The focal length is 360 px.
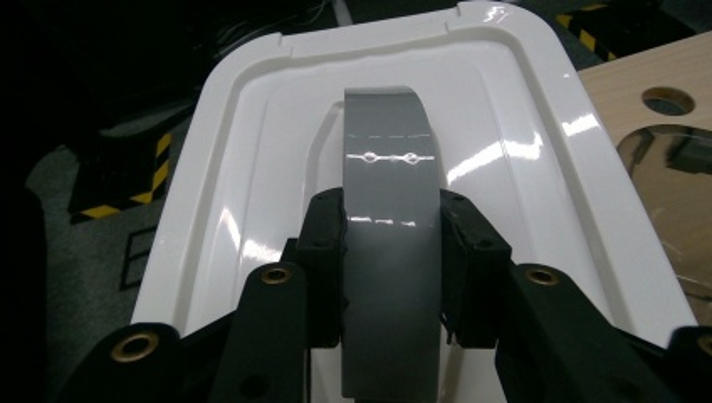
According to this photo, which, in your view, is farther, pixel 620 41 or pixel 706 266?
pixel 620 41

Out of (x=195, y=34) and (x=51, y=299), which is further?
(x=195, y=34)

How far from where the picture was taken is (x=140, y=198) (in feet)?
4.088

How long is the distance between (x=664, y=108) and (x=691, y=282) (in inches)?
8.35

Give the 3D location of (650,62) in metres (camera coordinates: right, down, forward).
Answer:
(0.363, -0.169, 0.441)

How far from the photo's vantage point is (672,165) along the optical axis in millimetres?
237

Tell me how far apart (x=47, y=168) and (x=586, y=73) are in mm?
1791

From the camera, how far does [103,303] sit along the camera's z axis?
40.79 inches

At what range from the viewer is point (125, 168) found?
4.361 ft

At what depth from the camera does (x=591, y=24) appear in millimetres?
1406

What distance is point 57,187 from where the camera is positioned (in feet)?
4.438

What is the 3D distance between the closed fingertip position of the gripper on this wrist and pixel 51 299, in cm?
134.8

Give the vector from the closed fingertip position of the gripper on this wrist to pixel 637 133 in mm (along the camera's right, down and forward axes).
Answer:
(165, -48, 111)

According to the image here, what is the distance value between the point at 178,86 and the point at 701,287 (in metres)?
1.652

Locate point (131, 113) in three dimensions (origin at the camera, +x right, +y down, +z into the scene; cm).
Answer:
(-91.4, -35.9, 148.4)

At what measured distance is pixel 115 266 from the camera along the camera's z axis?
3.630 ft

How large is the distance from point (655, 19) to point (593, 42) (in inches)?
9.47

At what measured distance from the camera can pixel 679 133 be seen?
0.218 meters

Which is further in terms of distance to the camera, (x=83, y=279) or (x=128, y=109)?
(x=128, y=109)

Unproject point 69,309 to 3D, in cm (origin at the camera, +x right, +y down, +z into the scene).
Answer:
(-82.0, 31.5, 103.8)

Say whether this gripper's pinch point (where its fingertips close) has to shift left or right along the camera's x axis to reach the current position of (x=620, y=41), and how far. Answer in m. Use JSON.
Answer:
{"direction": "right", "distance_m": 0.965}

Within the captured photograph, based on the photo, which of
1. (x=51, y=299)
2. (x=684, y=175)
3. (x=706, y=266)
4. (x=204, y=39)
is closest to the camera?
(x=684, y=175)

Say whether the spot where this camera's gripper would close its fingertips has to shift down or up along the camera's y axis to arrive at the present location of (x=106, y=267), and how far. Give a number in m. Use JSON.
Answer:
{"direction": "down", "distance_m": 0.200}

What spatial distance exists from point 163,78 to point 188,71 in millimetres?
99

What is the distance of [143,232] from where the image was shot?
117.2 centimetres

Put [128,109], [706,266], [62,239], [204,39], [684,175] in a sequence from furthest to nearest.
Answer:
[204,39], [128,109], [62,239], [706,266], [684,175]

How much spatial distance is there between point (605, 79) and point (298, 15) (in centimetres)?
170.9
